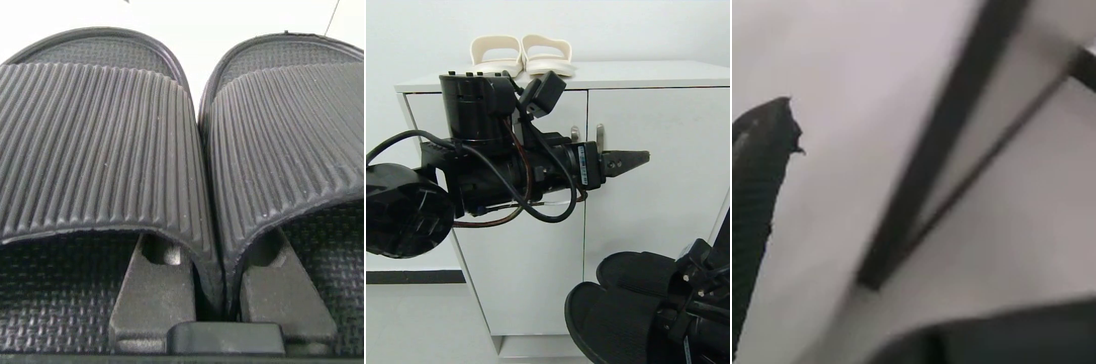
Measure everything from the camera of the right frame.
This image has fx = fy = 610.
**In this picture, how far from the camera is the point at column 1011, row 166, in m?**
1.097 m

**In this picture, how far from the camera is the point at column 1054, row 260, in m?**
1.022 m

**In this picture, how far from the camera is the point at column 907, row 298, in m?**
0.902 m

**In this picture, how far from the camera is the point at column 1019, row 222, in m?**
1.043 m

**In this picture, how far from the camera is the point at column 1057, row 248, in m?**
1.039 m

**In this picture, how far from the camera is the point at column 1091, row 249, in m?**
1.061 m

